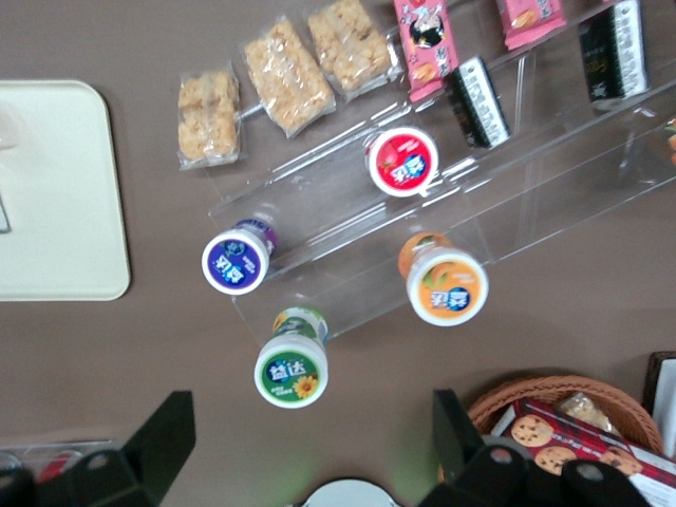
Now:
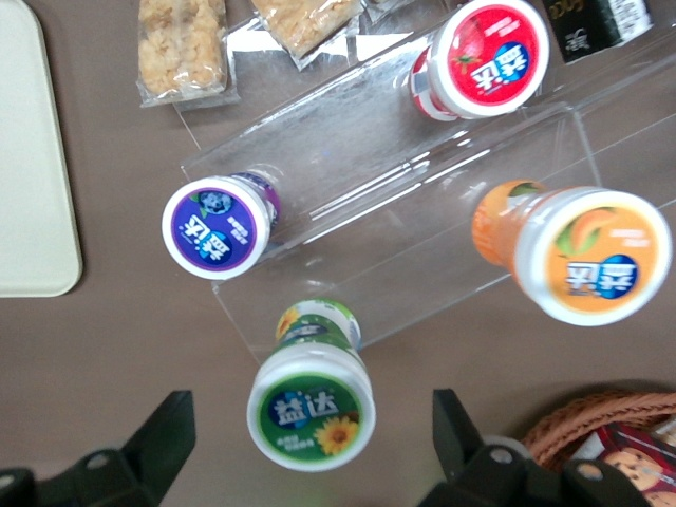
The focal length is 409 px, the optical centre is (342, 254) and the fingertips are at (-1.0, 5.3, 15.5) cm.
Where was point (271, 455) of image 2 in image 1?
[268, 398]
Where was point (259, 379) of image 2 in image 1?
[261, 354]
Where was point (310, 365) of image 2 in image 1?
[290, 346]
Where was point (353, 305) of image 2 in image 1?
[323, 310]
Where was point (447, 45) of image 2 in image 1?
[375, 156]
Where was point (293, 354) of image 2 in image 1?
[280, 340]
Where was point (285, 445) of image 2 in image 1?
[276, 392]
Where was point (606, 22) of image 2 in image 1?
[481, 134]
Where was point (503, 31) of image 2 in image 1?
[408, 148]
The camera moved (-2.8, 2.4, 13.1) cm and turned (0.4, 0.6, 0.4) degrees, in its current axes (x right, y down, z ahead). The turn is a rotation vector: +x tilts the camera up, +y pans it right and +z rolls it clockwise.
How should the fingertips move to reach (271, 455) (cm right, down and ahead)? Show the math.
Match in image 1: (268, 398)
Lens distortion: small
Corrected for the turn = (268, 398) rotated by (-0.4, -0.6, -0.4) degrees = (264, 402)
Disparity in y = 402 - 455 = -53 px
Pixels from centre = 402 - 254 = 148 px
Depth = (focal length * move down - pixels from centre * move ahead) / disparity = (409 * 2.4 - 148 * 13.1) / (-53) = (981.6 - 1938.8) / (-53) = -957.2 / (-53) = 18.1 cm
Right of the camera = (x - centre x) * depth / focal length = (271 - 342) * 18.1 / 409 = -3.1 cm
Down from the camera = (y - centre y) * depth / focal length = (455 - 254) * 18.1 / 409 = 8.9 cm
Offset = (right, down, depth) - fingertips = (-3.1, 8.9, 18.1) - (-1.0, 5.3, 15.5) = (-2.1, 3.6, 2.6) cm
If I closed now, would that point be between the fingertips? no
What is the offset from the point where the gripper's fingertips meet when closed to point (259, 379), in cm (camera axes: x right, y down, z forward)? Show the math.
Match in image 1: (261, 354)
Lens distortion: small
Corrected for the turn = (261, 354) rotated by (-0.4, -0.6, -0.4) degrees = (257, 358)
Disparity in y = 358 - 379 = -21 px
Pixels from centre = 358 - 254 = 104 px
Depth = (focal length * move down - pixels from centre * move ahead) / disparity = (409 * 2.4 - 104 * 13.1) / (-21) = (981.6 - 1362.4) / (-21) = -380.8 / (-21) = 18.1 cm
Right of the camera = (x - centre x) * depth / focal length = (259 - 342) * 18.1 / 409 = -3.7 cm
Down from the camera = (y - centre y) * depth / focal length = (379 - 254) * 18.1 / 409 = 5.5 cm
Offset = (right, down, depth) - fingertips = (-3.7, 5.5, 18.1) - (-1.0, 5.3, 15.5) = (-2.7, 0.2, 2.6) cm
If I closed now, would that point be between the fingertips? no
